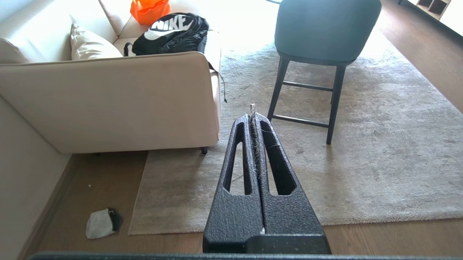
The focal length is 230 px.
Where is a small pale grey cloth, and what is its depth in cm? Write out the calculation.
Position in the image: (99, 224)
Opposite edges: (99, 210), (106, 236)
Size in the image = √((106 − 99)² + (236 − 210)²) = 27 px
True size ≈ 12.5 cm
Depth = focal length × true size ÷ size in the image = 230 × 12.5 ÷ 27 = 106.5 cm
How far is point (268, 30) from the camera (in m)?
2.334
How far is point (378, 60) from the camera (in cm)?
188.8
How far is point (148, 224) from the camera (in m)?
1.104
